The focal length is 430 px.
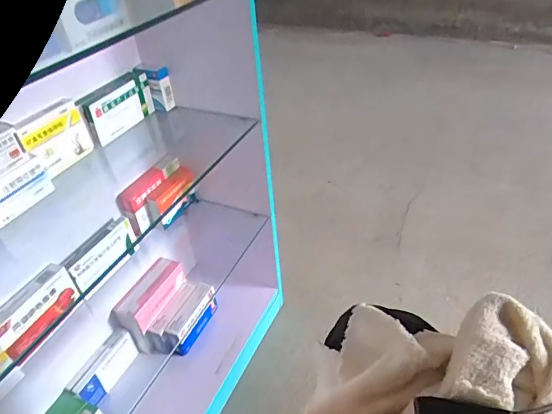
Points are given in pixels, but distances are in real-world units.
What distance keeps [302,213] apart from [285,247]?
4.56 inches

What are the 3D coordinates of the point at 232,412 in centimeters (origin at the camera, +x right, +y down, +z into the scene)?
(-8.9, 42.9, 91.0)

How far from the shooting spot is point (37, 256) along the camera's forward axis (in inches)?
27.49

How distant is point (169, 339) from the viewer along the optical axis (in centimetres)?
93.6

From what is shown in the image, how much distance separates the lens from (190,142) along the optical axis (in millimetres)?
899

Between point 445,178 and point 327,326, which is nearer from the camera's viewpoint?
point 445,178

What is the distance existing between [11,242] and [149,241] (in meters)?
0.337

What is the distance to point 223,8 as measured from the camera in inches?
27.84

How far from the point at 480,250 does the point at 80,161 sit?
0.917 m

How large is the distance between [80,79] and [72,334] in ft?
1.597

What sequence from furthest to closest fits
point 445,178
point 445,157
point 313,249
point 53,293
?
point 313,249 → point 445,178 → point 445,157 → point 53,293

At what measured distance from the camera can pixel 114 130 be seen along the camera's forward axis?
30.16 inches

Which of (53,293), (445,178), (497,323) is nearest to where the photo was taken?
(497,323)

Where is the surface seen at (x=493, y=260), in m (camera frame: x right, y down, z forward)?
(0.561, 0.137, 1.078)

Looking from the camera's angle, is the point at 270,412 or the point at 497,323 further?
the point at 270,412

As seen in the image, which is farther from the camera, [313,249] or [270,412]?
[313,249]

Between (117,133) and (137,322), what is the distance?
0.398 meters

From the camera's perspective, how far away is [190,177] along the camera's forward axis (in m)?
0.971

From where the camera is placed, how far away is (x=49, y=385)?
2.765 ft

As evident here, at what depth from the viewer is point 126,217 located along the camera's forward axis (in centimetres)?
85.2

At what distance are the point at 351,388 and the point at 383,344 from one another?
0.163 ft

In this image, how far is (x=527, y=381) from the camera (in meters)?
0.360

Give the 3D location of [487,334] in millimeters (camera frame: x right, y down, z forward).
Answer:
(183, 111, 362)
